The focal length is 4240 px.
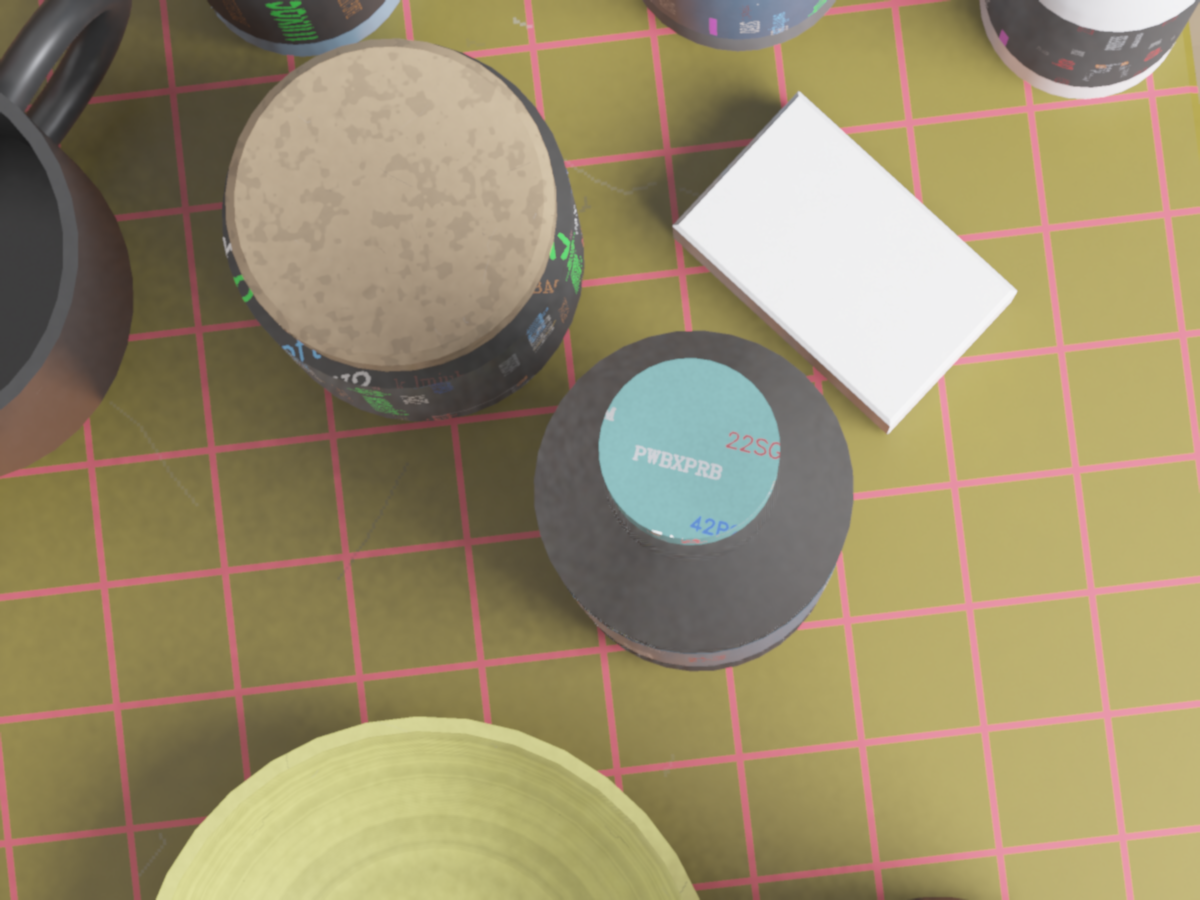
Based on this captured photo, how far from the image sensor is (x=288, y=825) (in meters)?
0.911

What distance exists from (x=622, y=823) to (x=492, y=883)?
1.60 inches

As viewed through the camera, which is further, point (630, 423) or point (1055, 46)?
point (1055, 46)

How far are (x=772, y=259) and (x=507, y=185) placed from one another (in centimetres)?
9.5

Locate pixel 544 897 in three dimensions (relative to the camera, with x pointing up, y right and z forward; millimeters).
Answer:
(-97, -12, 921)

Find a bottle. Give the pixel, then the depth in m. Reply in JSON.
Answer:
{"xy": [694, 498], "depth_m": 0.700}

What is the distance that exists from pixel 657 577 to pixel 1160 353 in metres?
0.208

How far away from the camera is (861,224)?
91.3cm

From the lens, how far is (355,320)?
836 mm

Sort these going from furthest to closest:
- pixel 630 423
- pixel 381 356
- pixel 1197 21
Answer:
1. pixel 1197 21
2. pixel 381 356
3. pixel 630 423

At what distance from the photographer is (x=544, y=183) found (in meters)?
0.837

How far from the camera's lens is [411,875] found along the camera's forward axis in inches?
36.32

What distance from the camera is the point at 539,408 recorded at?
0.934 metres

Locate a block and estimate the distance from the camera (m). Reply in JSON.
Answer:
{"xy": [843, 262], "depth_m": 0.913}

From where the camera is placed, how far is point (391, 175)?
0.838 meters

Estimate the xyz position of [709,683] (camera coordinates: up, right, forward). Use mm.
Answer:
(-51, 24, 928)

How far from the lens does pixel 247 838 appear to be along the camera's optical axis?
90.6 centimetres

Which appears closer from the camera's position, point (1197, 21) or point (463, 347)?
point (463, 347)

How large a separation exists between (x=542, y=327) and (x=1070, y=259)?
130 millimetres
